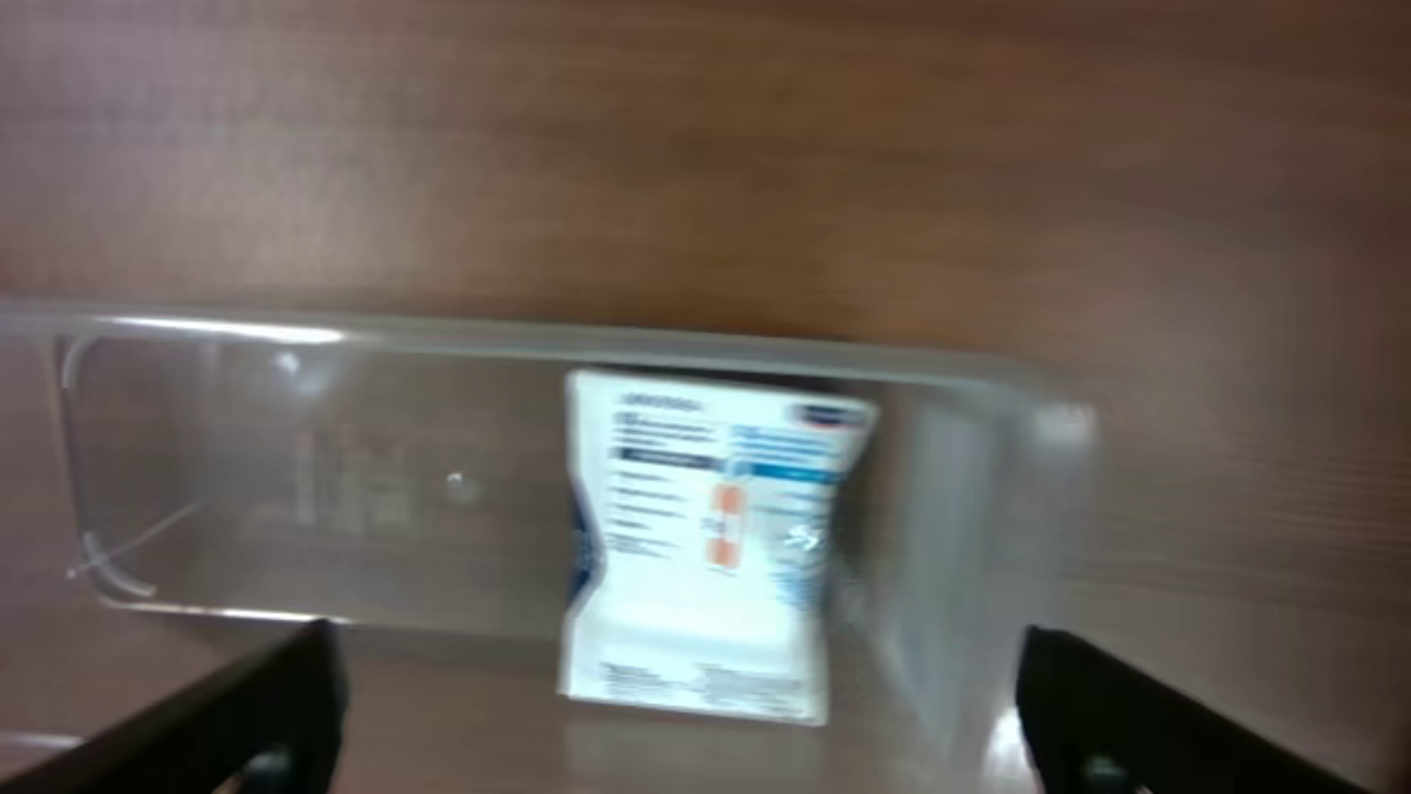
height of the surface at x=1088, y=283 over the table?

0.0 centimeters

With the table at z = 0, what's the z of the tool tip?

15.9 centimeters

